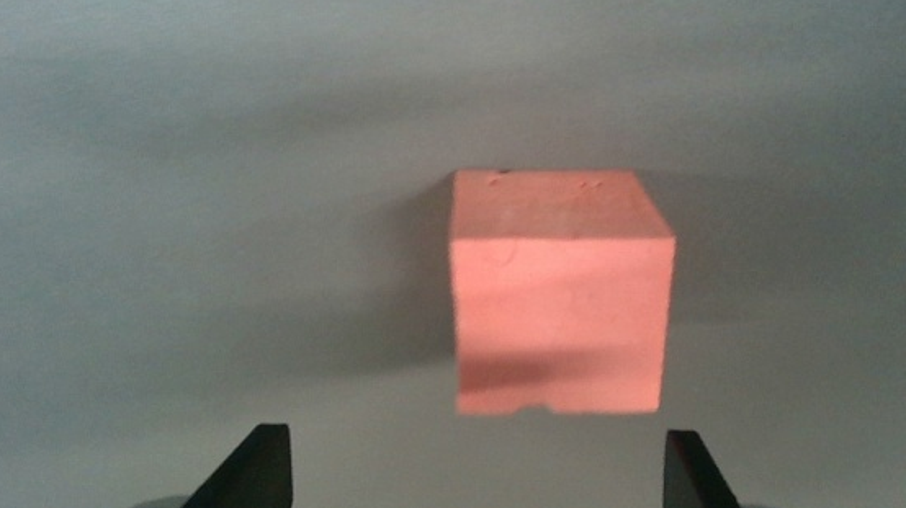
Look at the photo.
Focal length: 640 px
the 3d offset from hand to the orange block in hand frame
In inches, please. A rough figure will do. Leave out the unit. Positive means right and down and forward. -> [+1, -2, +0]
